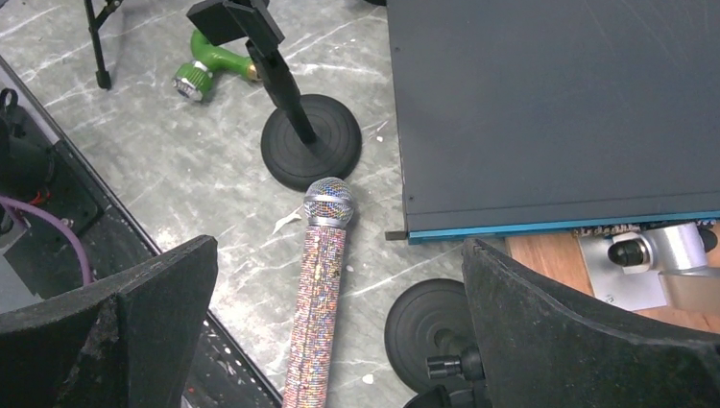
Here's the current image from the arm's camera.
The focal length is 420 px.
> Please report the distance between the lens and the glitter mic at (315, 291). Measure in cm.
38.5 cm.
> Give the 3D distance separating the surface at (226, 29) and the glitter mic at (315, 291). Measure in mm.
233 mm.
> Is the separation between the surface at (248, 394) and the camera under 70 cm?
Yes.
